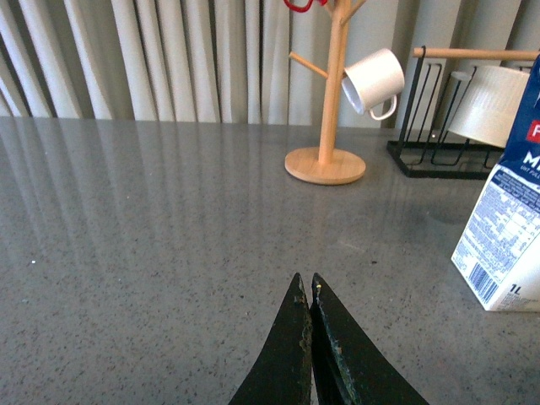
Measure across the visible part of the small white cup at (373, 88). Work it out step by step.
True size ≈ 8.8 cm
Opposite edges: (348, 101), (403, 73)
Size in the image = √((403 - 348)² + (101 - 73)²) = 62 px
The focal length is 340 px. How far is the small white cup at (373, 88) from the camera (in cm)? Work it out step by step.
Distance from the camera = focal length × true size / size in the image = 340 × 8.8 / 62 = 48.3 cm
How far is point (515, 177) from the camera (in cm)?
27.5
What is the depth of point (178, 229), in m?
0.383
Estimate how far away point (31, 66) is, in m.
0.694
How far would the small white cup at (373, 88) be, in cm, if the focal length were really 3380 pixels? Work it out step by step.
Distance from the camera = focal length × true size / size in the image = 3380 × 8.8 / 62 = 479.7 cm
